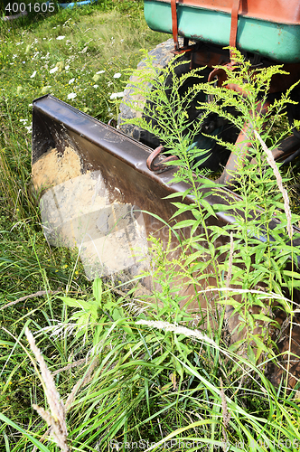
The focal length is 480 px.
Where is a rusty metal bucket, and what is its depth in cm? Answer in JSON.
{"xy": [102, 192], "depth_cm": 203.3}
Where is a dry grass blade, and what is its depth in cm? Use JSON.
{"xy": [279, 183], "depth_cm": 107.2}
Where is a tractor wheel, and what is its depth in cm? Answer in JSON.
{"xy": [192, 111], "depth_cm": 232.7}
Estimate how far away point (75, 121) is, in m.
2.015
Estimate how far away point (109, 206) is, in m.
1.995
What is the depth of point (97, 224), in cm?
201.0
